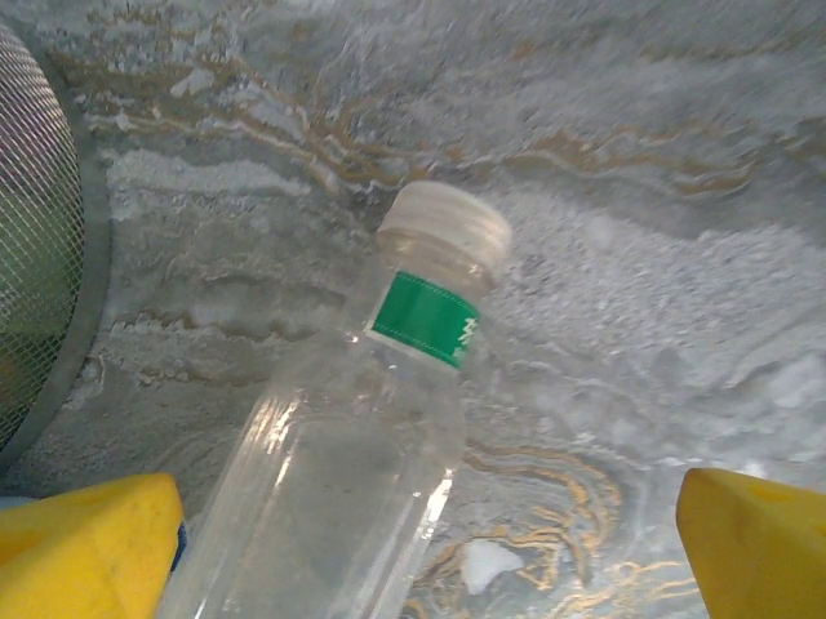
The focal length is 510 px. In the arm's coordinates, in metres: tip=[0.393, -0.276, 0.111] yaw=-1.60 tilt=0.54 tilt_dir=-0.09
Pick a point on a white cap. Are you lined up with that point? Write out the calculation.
White cap: pixel (440, 212)
Going straight down, the gripper lands at: (420, 454)
Error right in the image ≈ 0.007 m
Error up in the image ≈ 0.068 m
Image right, in the arm's axes = (cos(yaw), sin(yaw)) = (cos(-1.60), sin(-1.60)) = (-0.029, -1.000)
Image up, in the arm's axes = (-sin(yaw), cos(yaw)) = (1.000, -0.029)
Move = error right × image right + error up × image up = 0.007 × (-0.029, -1.000) + 0.068 × (1.000, -0.029) = (0.068, -0.009) m
Goal = tip + move = (0.393, -0.276) + (0.068, -0.009) = (0.461, -0.285) m
Distance to move = √(0.068² + (-0.009)²) = 0.069 m
Lined up (within 0.02 m)? 0.069 ≥ 0.02, so no
